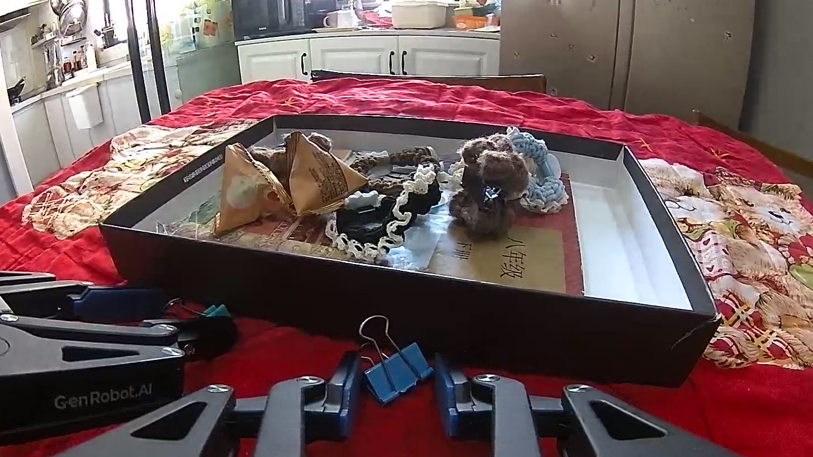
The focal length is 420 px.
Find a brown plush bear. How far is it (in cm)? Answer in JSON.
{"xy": [496, 174], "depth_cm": 21.3}
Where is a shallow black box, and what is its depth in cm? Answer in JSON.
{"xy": [645, 320], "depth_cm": 13.3}
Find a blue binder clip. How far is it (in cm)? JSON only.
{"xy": [406, 368], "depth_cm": 15.9}
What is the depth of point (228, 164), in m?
0.250
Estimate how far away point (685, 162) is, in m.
0.361
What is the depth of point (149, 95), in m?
1.593
